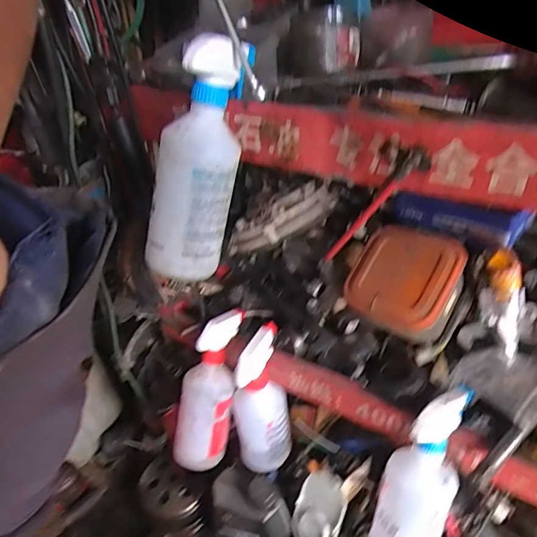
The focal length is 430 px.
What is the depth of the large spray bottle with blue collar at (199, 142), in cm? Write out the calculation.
Edges: (222, 35), (174, 279)
True size ≈ 22.1 cm
Size in pixels = √((222 - 174)² + (279 - 35)²) = 249 px
Depth = focal length · true size / size in pixels = 430 · 22.1 / 249 = 38.2 cm
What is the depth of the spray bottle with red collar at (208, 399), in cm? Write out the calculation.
Edges: (220, 314), (197, 471)
True size ≈ 22.1 cm
Size in pixels = √((220 - 197)² + (471 - 314)²) = 159 px
Depth = focal length · true size / size in pixels = 430 · 22.1 / 159 = 59.8 cm
